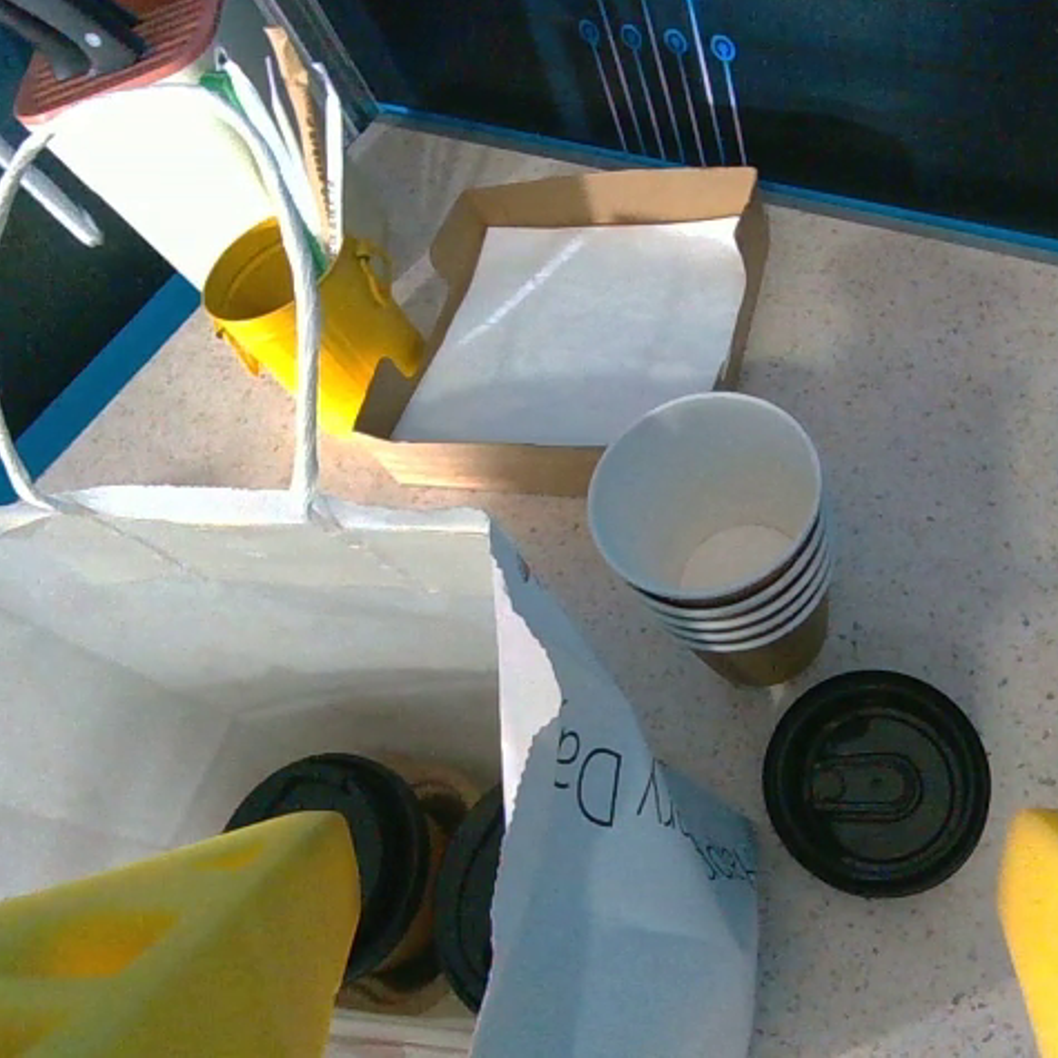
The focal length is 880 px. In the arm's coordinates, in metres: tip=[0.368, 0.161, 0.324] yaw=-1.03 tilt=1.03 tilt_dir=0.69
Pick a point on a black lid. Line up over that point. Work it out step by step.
Black lid: at (874, 767)
Where the gripper would land: (859, 1013)
Error right in the picture ~ 0.018 m
Error up in the picture ~ 0.091 m
Picture right, in the arm's axes = (cos(yaw), sin(yaw)) = (cos(-1.03), sin(-1.03)) = (0.515, -0.857)
Picture up, in the arm's axes = (-sin(yaw), cos(yaw)) = (0.857, 0.515)
Move = error right * picture right + error up * picture up = 0.018 * (0.515, -0.857) + 0.091 * (0.857, 0.515) = (0.087, 0.031) m
Goal = tip + move = (0.368, 0.161) + (0.087, 0.031) = (0.455, 0.192) m
Distance to move = sqrt(0.087**2 + 0.031**2) = 0.092 m
Already lined up (within 0.02 m)? 0.092 >= 0.02, so no
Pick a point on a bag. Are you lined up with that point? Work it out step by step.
Bag: at (161, 644)
Where the gripper would land: (859, 1013)
Error right in the picture ~ -0.218 m
Error up in the picture ~ 0.107 m
Picture right, in the arm's axes = (cos(yaw), sin(yaw)) = (cos(-1.03), sin(-1.03)) = (0.515, -0.857)
Picture up, in the arm's axes = (-sin(yaw), cos(yaw)) = (0.857, 0.515)
Move = error right * picture right + error up * picture up = -0.218 * (0.515, -0.857) + 0.107 * (0.857, 0.515) = (-0.021, 0.242) m
Goal = tip + move = (0.368, 0.161) + (-0.021, 0.242) = (0.347, 0.403) m
Distance to move = sqrt((-0.021)**2 + 0.242**2) = 0.243 m
Lined up (within 0.02 m)? 0.243 >= 0.02, so no
